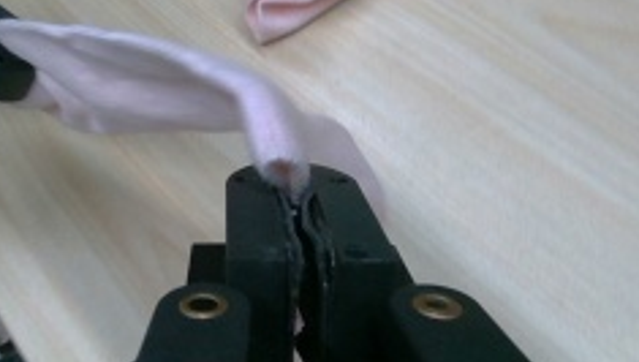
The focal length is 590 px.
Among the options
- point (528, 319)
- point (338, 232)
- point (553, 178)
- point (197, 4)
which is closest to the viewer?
point (338, 232)

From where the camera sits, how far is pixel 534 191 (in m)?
0.220

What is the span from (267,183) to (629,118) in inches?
7.19

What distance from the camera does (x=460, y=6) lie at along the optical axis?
0.263 metres

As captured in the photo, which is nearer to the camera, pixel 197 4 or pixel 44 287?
pixel 44 287

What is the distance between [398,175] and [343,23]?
3.11 inches

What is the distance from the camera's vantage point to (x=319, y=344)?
0.261 ft

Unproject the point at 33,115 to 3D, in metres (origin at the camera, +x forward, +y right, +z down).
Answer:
(0.255, -0.131, -0.030)

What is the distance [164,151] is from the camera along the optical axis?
0.789 ft

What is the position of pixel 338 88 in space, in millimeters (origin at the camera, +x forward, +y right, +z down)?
(248, 7, -38)

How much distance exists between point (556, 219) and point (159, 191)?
0.145 meters

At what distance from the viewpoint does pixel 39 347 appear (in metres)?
0.205

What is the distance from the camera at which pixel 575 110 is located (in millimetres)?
235

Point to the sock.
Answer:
(150,83)

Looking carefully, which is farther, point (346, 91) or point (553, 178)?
point (346, 91)

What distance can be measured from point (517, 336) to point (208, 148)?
0.431ft

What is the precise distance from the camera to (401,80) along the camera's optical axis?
0.247 m

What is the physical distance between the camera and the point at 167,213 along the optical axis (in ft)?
0.743
